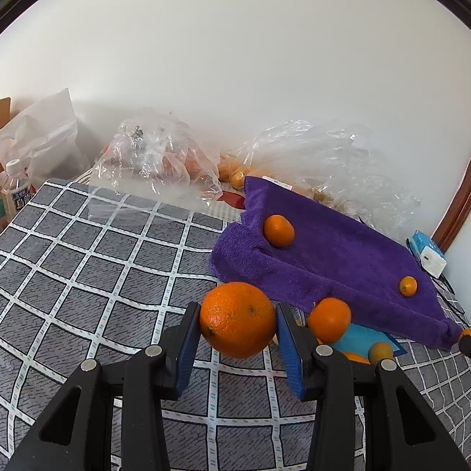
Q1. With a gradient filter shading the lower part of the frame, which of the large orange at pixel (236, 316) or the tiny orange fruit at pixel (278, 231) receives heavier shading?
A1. The large orange

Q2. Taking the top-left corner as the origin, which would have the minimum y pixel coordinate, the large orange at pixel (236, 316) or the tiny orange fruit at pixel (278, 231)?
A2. The tiny orange fruit

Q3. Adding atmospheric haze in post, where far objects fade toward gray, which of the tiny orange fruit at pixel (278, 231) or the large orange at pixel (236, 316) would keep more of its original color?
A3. The large orange

